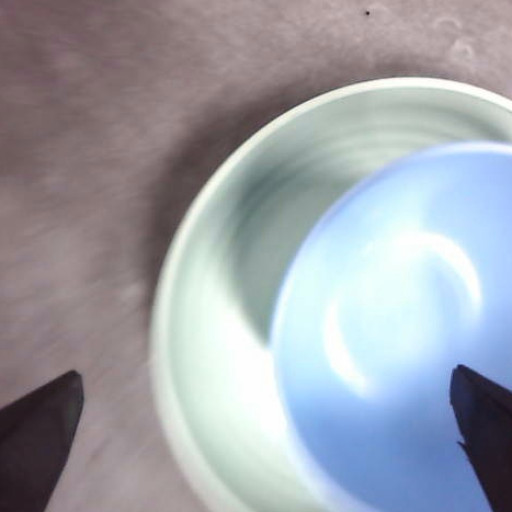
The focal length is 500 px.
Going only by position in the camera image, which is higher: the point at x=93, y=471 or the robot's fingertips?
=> the robot's fingertips
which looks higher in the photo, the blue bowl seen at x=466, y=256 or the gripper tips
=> the blue bowl seen at x=466, y=256
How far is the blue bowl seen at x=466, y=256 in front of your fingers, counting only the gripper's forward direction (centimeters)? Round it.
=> 9 centimeters
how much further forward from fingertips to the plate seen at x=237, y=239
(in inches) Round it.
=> 3 inches
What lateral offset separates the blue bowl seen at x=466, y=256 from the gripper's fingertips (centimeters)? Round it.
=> 8 centimeters to the right
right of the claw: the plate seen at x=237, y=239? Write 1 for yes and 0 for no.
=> 0
